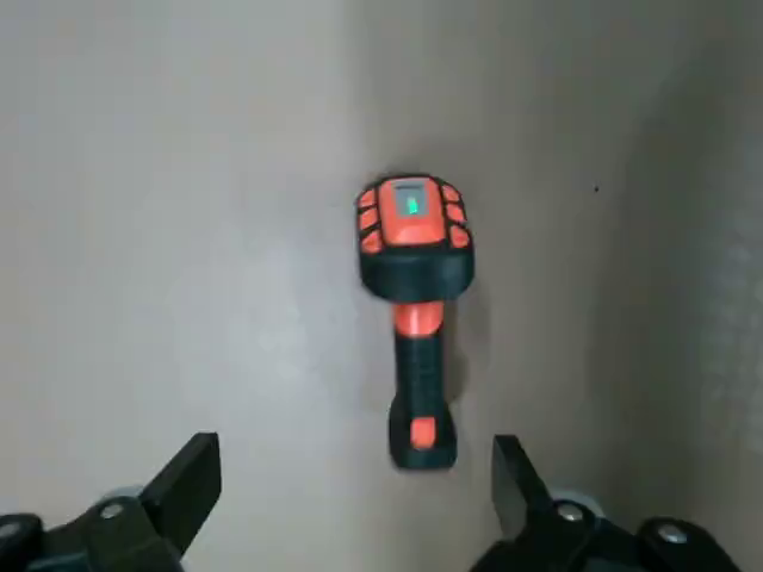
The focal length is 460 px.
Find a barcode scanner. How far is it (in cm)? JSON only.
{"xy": [414, 235], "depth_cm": 26.6}
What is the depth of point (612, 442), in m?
0.386
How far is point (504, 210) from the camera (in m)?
0.337
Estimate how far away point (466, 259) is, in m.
0.263
